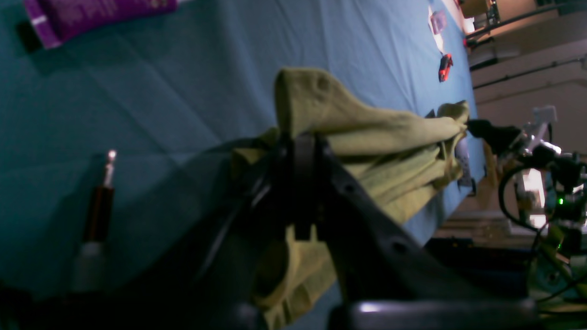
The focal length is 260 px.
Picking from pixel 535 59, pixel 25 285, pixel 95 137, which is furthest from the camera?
pixel 535 59

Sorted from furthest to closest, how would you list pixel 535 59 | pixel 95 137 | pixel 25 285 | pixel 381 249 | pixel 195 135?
pixel 535 59 → pixel 195 135 → pixel 95 137 → pixel 25 285 → pixel 381 249

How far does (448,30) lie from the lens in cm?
86.5

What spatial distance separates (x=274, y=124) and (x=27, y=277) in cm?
15.4

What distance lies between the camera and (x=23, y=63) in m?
0.105

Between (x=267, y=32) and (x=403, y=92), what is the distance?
0.311 m

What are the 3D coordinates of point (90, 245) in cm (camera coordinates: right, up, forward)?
(-8.4, -3.4, 10.8)

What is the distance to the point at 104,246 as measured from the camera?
0.112 m

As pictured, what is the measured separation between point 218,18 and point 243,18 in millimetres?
24

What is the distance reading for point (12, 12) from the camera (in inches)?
4.09

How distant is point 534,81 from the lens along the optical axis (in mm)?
1781

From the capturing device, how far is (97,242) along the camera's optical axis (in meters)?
0.110

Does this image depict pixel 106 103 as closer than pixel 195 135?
Yes

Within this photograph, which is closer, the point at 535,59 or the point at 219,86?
the point at 219,86

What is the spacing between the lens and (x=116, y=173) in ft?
0.404

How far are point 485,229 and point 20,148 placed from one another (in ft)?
3.581

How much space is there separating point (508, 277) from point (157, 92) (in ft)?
3.259

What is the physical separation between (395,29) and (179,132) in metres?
0.445

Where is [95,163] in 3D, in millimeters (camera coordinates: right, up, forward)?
(-89, 1, 118)

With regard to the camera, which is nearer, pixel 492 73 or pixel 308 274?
pixel 308 274

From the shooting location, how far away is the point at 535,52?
183.6cm

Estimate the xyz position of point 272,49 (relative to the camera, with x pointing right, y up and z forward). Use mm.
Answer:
(-17, 95, 212)

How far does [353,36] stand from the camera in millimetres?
322
